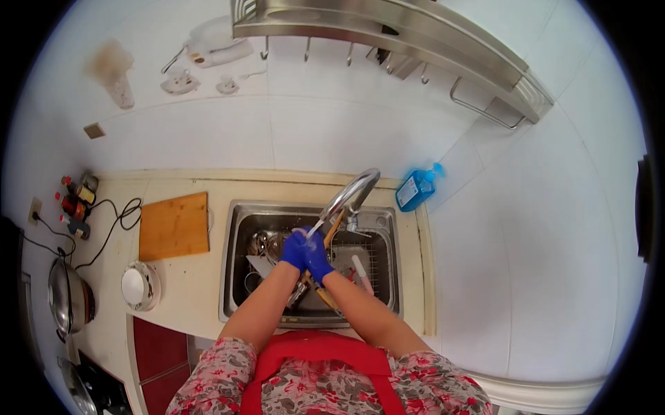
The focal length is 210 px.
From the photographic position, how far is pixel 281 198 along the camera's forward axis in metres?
0.752

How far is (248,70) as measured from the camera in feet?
1.198

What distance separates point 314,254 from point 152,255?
2.063 ft

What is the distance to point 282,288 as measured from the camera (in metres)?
0.416

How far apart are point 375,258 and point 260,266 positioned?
17.49 inches

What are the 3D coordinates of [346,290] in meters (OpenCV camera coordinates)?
(0.040, 0.168, 0.423)

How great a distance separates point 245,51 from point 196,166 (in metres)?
0.532

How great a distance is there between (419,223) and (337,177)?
364 millimetres

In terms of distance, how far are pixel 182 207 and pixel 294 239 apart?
0.490 metres

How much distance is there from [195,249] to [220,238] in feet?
0.338

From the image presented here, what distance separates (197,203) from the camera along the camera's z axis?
0.683m

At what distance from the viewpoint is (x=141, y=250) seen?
572mm

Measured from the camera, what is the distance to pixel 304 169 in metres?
0.753

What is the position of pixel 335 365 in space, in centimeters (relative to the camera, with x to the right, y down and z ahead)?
(1.2, 21.6, 23.7)

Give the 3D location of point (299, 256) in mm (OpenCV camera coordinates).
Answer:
(-62, 107, 476)

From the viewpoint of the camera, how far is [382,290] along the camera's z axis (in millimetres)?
732

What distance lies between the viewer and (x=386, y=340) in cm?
32.6

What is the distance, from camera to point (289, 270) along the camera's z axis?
0.450 m
